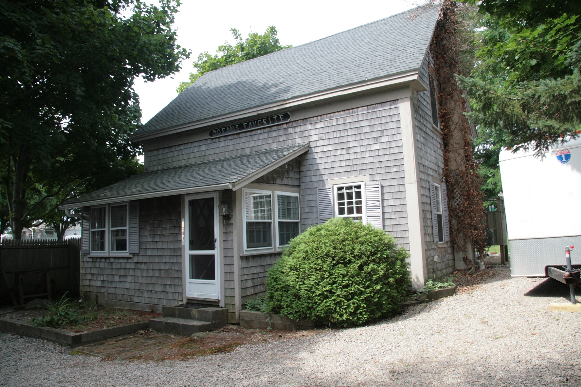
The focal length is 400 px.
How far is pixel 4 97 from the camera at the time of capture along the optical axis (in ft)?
33.6

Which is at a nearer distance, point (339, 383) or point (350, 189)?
point (339, 383)

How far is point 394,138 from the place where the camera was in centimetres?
858

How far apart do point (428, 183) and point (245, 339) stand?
5.55 metres

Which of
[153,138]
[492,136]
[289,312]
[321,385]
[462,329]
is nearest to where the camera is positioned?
[321,385]

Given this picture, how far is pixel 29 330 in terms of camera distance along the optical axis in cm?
741

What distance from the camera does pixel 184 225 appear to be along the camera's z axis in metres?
8.63

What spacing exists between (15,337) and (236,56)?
2732cm

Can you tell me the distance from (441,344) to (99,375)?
439cm

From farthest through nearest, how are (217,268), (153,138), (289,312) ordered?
(153,138) > (217,268) > (289,312)

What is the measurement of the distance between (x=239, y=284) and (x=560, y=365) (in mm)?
5154

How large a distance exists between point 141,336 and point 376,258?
445cm

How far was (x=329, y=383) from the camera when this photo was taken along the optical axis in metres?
4.18

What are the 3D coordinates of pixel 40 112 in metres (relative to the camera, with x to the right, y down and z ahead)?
(-7.62, -2.49, 12.16)

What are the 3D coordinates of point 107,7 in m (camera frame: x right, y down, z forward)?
(-5.13, -5.23, 11.17)

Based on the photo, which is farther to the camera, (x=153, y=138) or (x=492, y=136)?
(x=492, y=136)

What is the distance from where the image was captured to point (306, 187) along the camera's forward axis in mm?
9492

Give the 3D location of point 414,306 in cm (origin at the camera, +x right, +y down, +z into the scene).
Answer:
(231, 211, 739)

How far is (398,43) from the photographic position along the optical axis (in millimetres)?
10125

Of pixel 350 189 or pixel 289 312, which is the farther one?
pixel 350 189

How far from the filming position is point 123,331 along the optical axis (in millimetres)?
7371

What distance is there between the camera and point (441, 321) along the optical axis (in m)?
6.19

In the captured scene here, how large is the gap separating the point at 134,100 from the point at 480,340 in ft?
38.6
